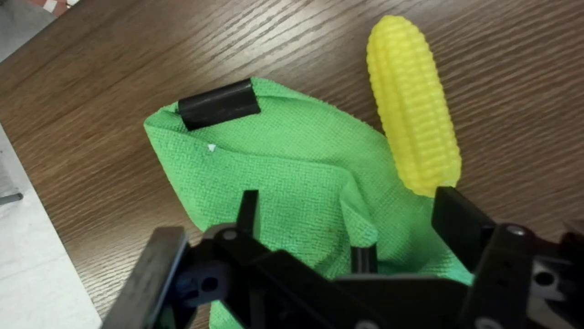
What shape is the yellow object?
It is long and roughly cylindrical, with rounded ends and a bumpy surface.
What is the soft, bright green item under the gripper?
It is a cloth, like a small towel.
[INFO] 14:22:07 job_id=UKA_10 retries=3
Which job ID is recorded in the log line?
UKA_10
Depth of the point at (167, 187) minus depth of the point at (508, 179)? Use meters. Number only.
0.051
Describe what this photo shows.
A black gripper is over a green cloth with black strips on it, lying on a dark wood-look surface. A yellow corn cob lies partly on the cloth. A pale floor shows at the left edge.
